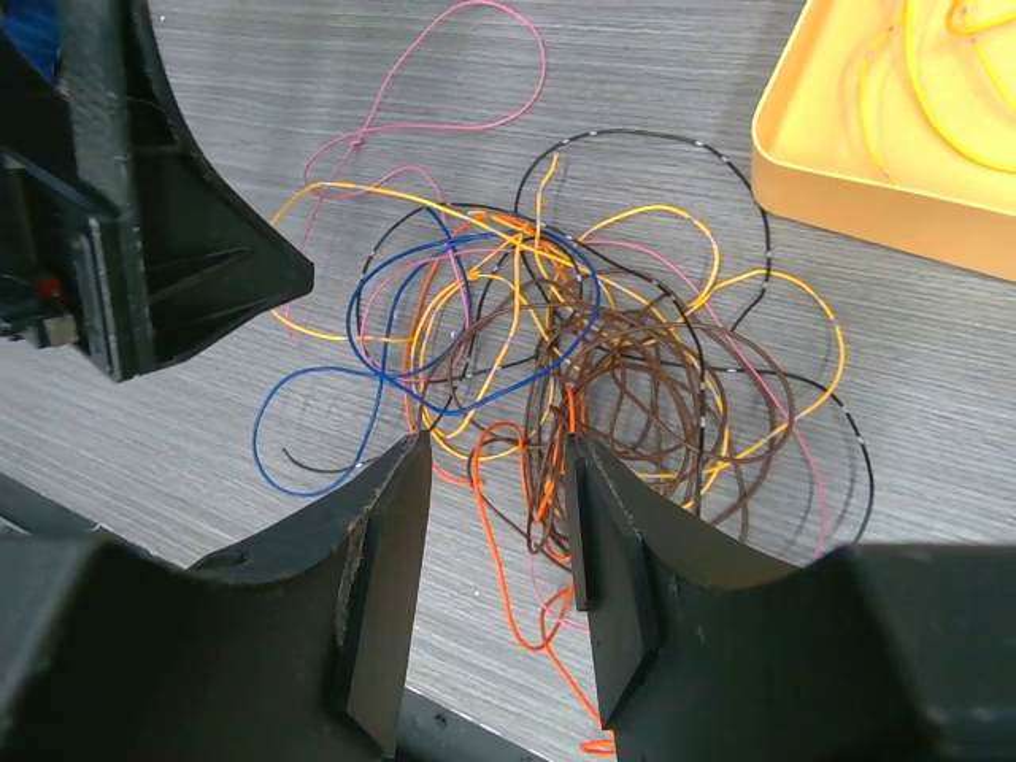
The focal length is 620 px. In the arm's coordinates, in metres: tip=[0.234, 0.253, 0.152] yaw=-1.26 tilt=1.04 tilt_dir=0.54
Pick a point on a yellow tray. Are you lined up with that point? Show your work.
Yellow tray: pixel (946, 210)
Where the gripper would land if lowered vertically: (614, 456)
Gap right in the image ≈ 0.118 m
Gap up in the image ≈ 0.079 m
Image right, in the arm's axes = (cos(yaw), sin(yaw)) = (cos(-1.26), sin(-1.26)) = (0.306, -0.952)
Image up, in the arm's axes = (-sin(yaw), cos(yaw)) = (0.952, 0.306)
Move = gap right * image right + gap up * image up = 0.118 * (0.306, -0.952) + 0.079 * (0.952, 0.306) = (0.111, -0.088) m
Goal = tip + move = (0.234, 0.253) + (0.111, -0.088) = (0.345, 0.165) m
Distance to move = sqrt(0.111^2 + (-0.088)^2) = 0.142 m
Lined up (within 0.02 m)? 0.142 >= 0.02, so no
